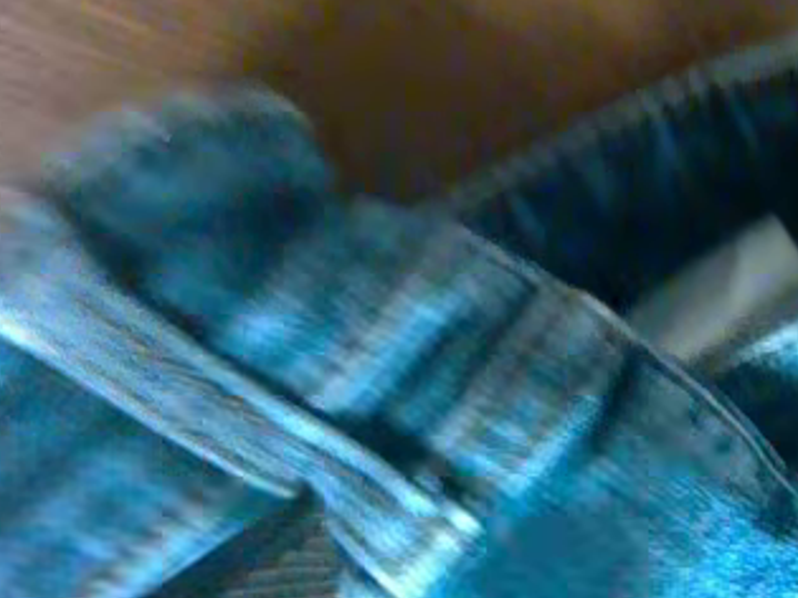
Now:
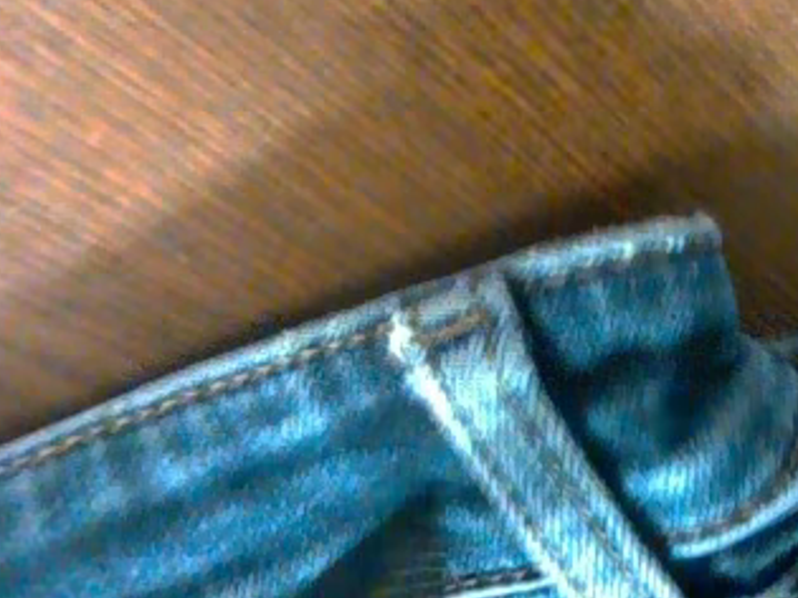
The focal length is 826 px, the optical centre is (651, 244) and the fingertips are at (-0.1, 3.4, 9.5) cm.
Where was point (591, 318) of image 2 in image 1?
[147, 202]
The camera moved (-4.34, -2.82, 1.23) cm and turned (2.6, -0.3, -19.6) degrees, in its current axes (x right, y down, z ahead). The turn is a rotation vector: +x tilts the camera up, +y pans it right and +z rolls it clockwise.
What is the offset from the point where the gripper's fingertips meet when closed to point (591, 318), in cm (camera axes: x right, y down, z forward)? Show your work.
Match in image 1: (147, 202)
Lens distortion: small
Without the rotation = (147, 202) rotated by (-2.6, 0.3, 19.6) degrees = (192, 75)
Disparity in x = 192 − 591 = -399 px
Pixels from centre = 192 − 651 = -459 px
Depth = (focal length × move right − pixels from centre × move ahead) / disparity = (826 × (-4.34) − (-459) × 1.23) / (-399) = (-3584.84 − (-564.57)) / (-399) = -3020.27 / (-399) = 7.6 cm
Right of the camera = (x − centre x) × depth / focal length = (591 − 651) × 7.6 / 826 = -0.6 cm
Down from the camera = (y − centre y) × depth / focal length = (318 − 244) × 7.6 / 826 = 0.7 cm
Offset = (right, down, depth) − fingertips = (-0.6, 0.7, 7.6) − (-0.1, 3.4, 9.5) = (-0.5, -2.7, -1.9) cm
Is that point where the fingertips would close? no
